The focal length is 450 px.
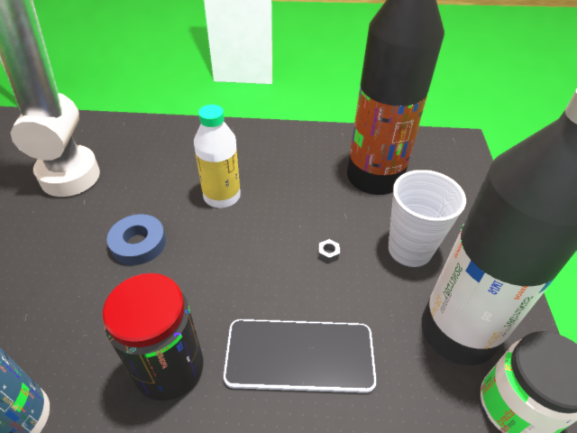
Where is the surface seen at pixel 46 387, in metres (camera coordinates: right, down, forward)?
(-0.253, 0.179, 0.470)

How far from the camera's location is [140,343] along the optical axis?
14.59 inches

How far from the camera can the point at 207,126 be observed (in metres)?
0.558

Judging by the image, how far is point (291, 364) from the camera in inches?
18.97

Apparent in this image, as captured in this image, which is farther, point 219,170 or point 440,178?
point 219,170

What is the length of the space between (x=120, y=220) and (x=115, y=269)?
69 millimetres

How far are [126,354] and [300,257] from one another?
0.265 meters

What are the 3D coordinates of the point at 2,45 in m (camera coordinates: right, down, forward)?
(-0.321, -0.192, 0.503)

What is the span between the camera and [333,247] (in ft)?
1.943

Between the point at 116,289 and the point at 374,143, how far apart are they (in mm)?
376

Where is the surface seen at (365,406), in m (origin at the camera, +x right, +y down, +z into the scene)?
(0.079, 0.195, 0.462)

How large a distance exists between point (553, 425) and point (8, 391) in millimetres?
474

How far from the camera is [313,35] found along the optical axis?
253.7cm

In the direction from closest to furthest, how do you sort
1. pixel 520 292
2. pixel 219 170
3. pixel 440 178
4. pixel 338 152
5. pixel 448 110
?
pixel 520 292, pixel 440 178, pixel 219 170, pixel 338 152, pixel 448 110

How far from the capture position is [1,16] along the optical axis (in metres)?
0.478

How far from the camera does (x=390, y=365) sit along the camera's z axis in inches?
19.35

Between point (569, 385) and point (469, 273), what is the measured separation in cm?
12.3

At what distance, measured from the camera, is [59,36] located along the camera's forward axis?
2.482 m

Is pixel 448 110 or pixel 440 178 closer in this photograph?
pixel 440 178

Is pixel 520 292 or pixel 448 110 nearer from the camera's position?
pixel 520 292

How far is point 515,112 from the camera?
6.757ft

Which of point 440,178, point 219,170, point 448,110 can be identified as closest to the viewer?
point 440,178

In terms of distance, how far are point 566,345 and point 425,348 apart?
142 mm
